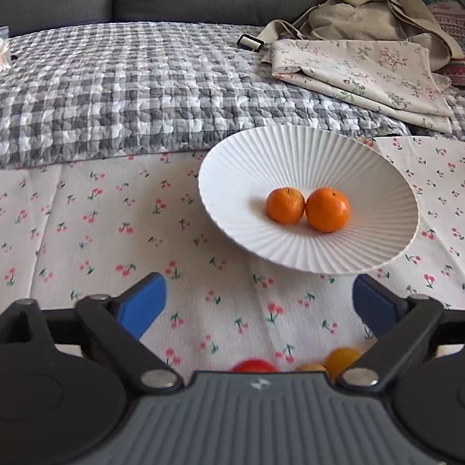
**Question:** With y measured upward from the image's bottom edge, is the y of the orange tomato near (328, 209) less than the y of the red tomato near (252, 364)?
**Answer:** no

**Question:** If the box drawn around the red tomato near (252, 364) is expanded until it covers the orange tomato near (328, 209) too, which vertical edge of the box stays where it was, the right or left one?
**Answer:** left

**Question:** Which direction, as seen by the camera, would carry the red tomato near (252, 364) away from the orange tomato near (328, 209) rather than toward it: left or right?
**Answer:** left

